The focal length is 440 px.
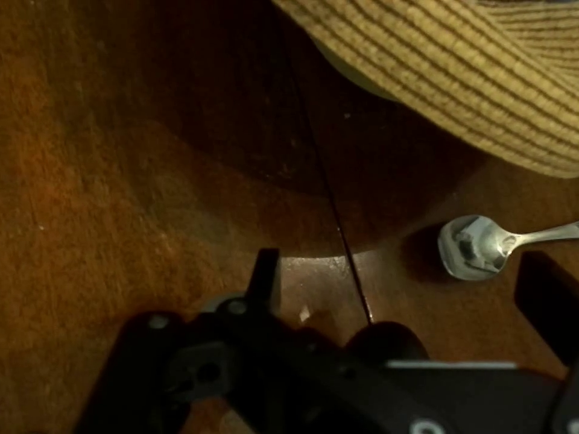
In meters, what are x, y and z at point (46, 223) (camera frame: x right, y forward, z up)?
(-0.111, 0.210, -0.003)

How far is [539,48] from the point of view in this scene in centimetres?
15.8

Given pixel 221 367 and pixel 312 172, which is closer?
pixel 221 367

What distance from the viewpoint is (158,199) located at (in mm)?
224

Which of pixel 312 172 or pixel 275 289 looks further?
pixel 312 172

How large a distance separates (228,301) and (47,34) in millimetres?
189

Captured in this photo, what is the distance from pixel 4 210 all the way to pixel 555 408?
0.222 m

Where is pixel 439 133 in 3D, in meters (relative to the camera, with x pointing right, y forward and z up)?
(0.095, 0.277, 0.053)

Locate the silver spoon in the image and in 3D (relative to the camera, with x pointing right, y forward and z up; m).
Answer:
[473, 249], at (0.104, 0.246, -0.018)

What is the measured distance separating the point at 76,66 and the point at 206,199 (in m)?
0.092

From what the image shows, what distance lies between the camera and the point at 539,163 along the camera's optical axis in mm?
150

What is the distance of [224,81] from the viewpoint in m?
0.246

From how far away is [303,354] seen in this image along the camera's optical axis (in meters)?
0.090

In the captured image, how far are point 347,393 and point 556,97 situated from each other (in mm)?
116

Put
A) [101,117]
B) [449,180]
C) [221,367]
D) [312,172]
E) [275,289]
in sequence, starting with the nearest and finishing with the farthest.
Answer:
[221,367] → [275,289] → [101,117] → [312,172] → [449,180]

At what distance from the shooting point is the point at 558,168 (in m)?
0.155

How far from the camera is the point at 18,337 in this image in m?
0.198

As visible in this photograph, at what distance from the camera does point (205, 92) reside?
24.2cm
